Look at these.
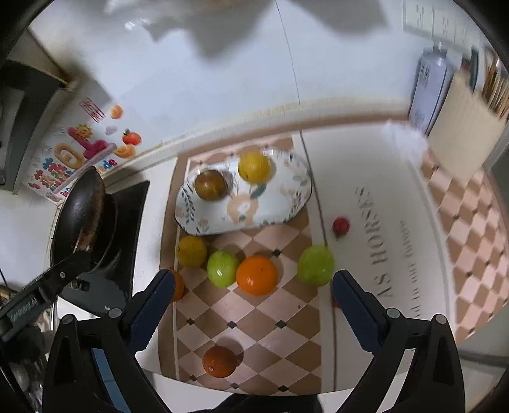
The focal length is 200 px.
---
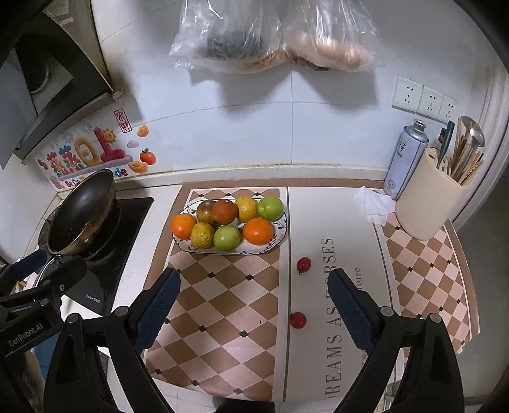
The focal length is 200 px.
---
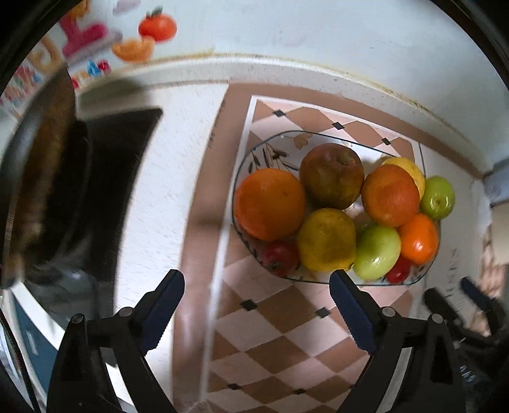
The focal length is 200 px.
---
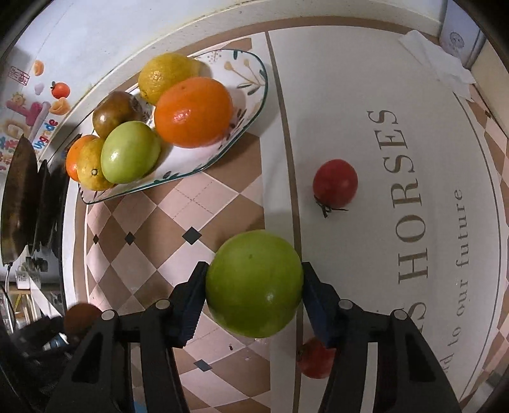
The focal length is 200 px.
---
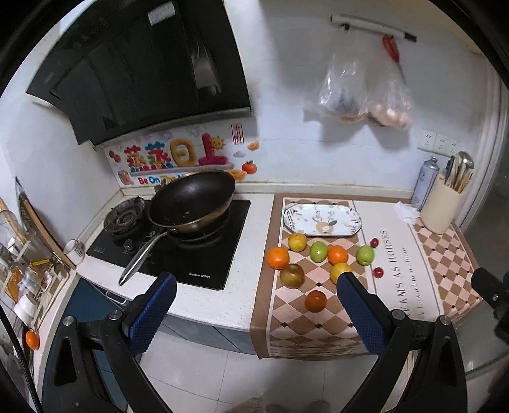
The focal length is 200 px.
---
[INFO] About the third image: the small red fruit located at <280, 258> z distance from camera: 155 mm.
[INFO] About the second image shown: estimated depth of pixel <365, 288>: 343 mm.
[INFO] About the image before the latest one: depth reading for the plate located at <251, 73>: 141 mm.
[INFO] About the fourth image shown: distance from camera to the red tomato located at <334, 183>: 108 mm.
